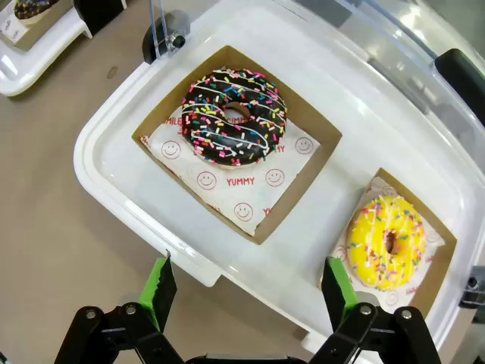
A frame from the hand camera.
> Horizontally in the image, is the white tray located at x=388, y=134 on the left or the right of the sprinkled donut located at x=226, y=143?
Right
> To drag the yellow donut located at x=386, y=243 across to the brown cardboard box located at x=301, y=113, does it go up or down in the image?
Up
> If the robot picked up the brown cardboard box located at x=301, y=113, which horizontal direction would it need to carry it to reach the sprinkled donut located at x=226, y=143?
Left
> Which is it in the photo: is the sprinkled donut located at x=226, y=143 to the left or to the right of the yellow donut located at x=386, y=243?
Left
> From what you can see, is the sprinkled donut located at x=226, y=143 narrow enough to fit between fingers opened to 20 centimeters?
Yes
